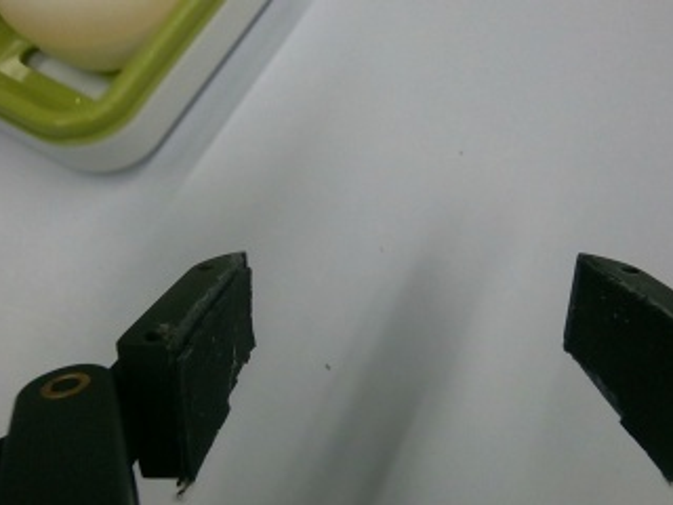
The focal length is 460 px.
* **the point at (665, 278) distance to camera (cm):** 16
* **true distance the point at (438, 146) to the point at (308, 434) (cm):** 12
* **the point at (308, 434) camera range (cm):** 15
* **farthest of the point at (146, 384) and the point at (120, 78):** point at (120, 78)
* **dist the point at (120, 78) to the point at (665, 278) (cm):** 20
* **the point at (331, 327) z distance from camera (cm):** 16
